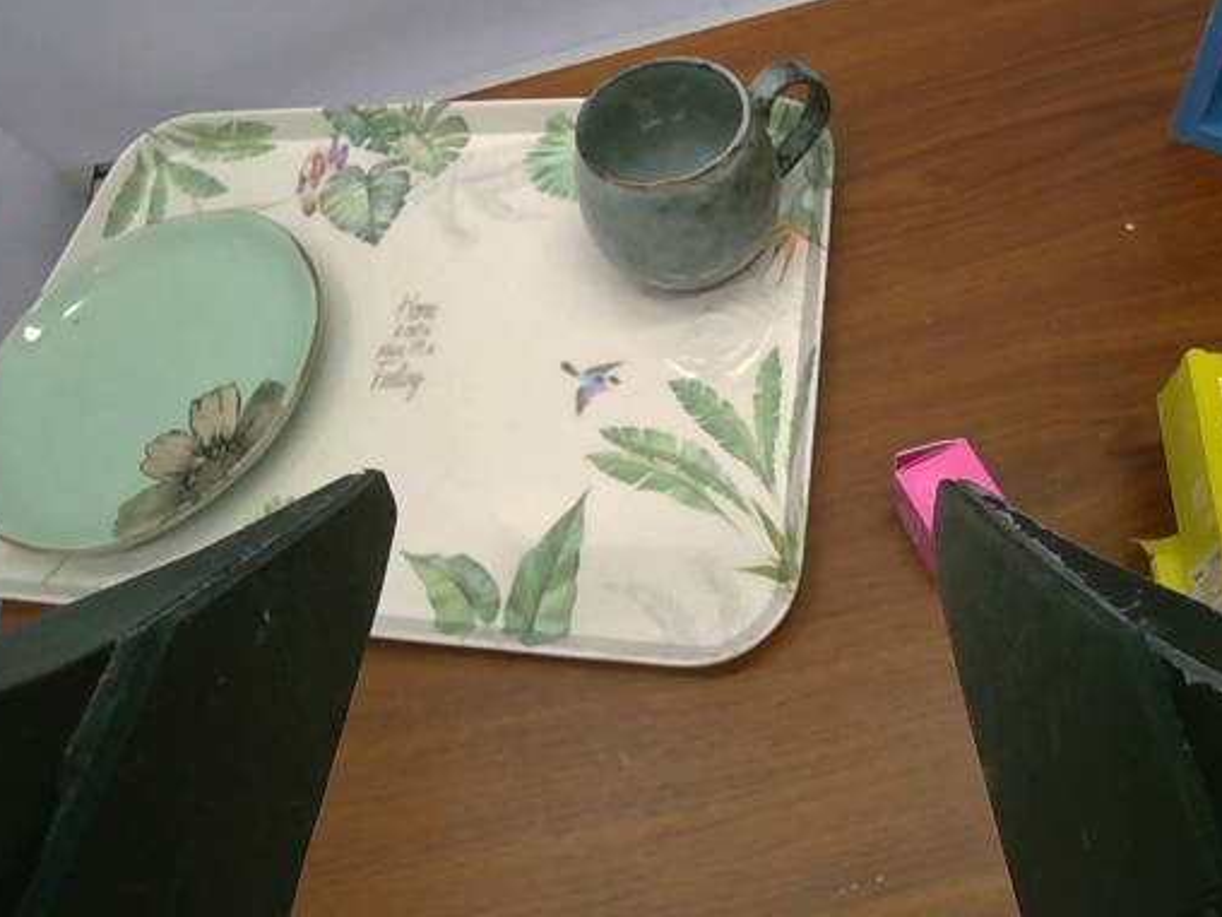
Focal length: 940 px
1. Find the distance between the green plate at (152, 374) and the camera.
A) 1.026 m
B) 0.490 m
B) 0.490 m
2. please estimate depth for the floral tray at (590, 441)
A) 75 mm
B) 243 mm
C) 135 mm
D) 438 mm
D) 438 mm
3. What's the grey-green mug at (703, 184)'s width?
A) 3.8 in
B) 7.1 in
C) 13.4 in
A) 3.8 in
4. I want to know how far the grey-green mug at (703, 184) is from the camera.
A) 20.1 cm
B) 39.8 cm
B) 39.8 cm
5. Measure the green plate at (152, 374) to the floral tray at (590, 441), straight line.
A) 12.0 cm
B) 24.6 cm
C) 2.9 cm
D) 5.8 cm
B) 24.6 cm
